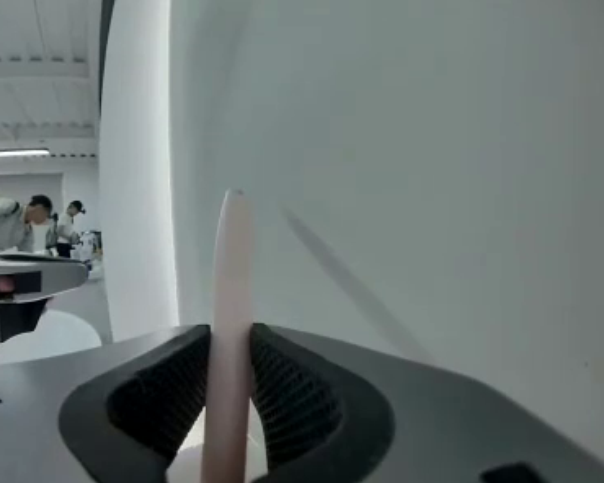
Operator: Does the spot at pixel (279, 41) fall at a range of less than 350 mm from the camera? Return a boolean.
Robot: true
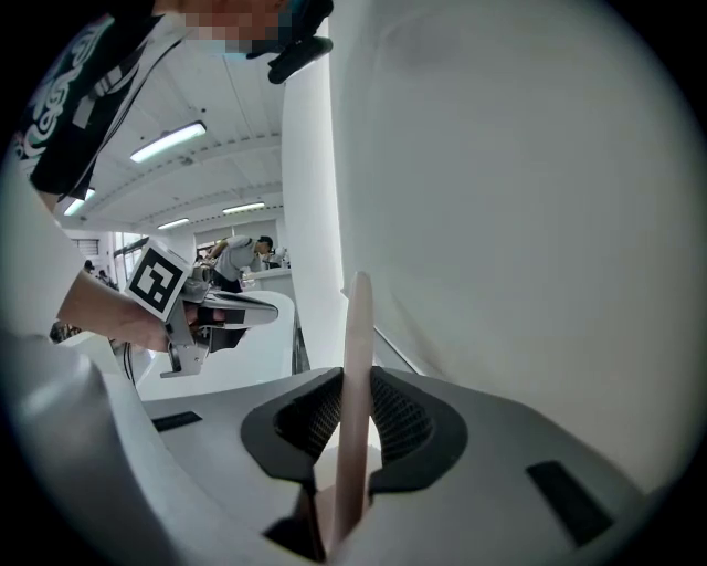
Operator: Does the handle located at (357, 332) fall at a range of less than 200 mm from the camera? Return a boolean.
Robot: true
